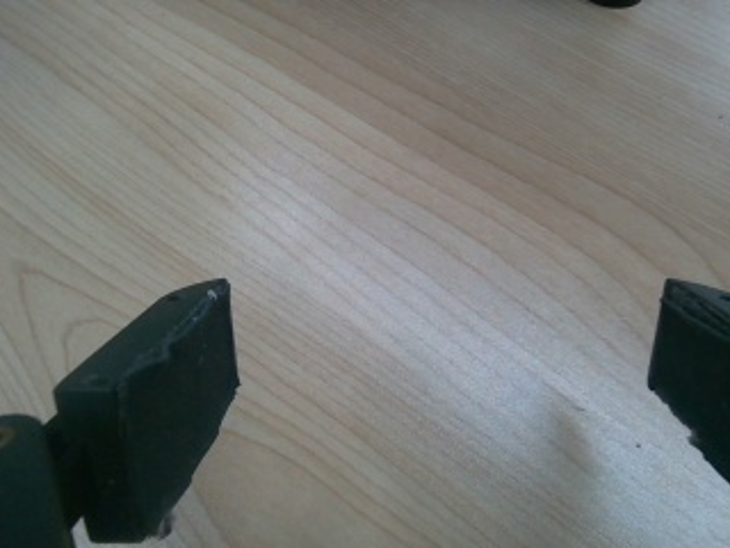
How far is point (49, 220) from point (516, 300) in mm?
153

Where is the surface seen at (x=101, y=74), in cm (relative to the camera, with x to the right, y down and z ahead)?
(-10.3, -7.8, 20.1)

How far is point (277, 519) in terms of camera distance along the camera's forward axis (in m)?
0.122

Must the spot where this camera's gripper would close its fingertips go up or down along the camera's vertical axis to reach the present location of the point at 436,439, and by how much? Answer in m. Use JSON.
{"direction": "down", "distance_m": 0.036}

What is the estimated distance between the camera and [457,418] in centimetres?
12.7

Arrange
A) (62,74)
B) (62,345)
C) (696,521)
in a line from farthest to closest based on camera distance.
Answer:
(62,74) > (62,345) > (696,521)

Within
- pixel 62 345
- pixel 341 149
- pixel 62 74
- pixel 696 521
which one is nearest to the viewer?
pixel 696 521

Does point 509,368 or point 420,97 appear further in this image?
point 420,97

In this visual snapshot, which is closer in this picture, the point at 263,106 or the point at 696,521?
the point at 696,521

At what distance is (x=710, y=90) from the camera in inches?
6.59

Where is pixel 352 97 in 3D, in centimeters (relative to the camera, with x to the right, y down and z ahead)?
(-0.4, -6.5, 18.2)

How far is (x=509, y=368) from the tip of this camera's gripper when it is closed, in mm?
36

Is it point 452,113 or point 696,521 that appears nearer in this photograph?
point 696,521

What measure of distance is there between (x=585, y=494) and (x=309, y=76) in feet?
0.540

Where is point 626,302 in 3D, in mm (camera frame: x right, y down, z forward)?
(74, 8, 136)

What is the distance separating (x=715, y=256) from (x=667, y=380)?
0.250ft

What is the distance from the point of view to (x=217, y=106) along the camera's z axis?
0.611ft

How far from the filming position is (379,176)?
6.46 inches

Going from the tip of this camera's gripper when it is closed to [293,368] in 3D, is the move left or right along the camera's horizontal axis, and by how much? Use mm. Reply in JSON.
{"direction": "left", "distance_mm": 36}

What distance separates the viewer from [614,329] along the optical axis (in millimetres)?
133

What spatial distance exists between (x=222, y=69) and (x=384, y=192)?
8.8 centimetres

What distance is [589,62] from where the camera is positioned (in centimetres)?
17.9

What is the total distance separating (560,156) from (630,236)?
0.117 feet

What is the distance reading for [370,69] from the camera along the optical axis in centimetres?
18.7

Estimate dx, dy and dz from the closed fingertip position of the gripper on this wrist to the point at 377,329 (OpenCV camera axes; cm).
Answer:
(-1.3, 0.9, 2.9)

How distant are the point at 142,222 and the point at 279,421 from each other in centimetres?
8.2

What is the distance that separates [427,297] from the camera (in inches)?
5.63
